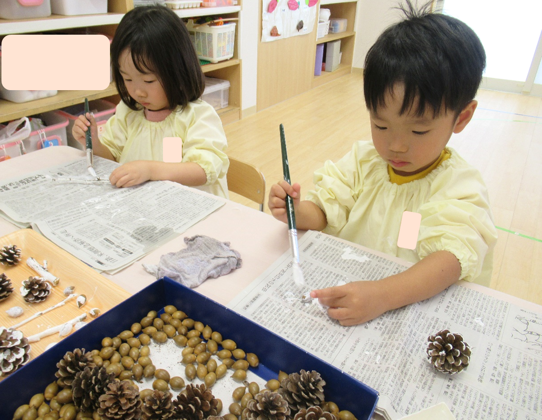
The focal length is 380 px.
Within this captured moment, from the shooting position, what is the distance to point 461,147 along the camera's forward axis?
261 centimetres

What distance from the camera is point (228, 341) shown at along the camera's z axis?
514 millimetres

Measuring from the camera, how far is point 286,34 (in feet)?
10.1

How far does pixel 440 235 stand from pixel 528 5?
4.18m

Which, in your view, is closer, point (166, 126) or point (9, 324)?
point (9, 324)

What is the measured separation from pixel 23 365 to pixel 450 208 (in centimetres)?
65

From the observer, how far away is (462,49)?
1.92ft

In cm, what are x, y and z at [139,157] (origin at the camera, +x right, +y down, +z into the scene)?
(-39, -16, 115)

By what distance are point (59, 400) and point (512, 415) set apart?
0.50m

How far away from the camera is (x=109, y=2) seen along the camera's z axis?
68.9 inches

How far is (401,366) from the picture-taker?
47 centimetres

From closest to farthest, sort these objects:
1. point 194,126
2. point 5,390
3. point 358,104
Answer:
point 5,390
point 194,126
point 358,104

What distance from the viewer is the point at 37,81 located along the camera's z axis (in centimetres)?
143

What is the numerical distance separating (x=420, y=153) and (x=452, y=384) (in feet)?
1.16

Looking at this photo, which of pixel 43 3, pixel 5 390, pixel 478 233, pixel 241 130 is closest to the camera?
pixel 5 390

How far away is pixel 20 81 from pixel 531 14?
429cm

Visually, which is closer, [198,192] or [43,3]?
[198,192]

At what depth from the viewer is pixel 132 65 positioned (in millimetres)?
906

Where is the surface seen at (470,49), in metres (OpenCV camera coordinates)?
(0.31, -0.25, 0.59)

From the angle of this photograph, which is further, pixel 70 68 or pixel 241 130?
pixel 241 130

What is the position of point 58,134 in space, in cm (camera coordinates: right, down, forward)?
(-91, -32, 164)

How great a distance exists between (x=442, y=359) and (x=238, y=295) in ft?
0.94

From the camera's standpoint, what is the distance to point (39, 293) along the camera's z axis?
22.1 inches
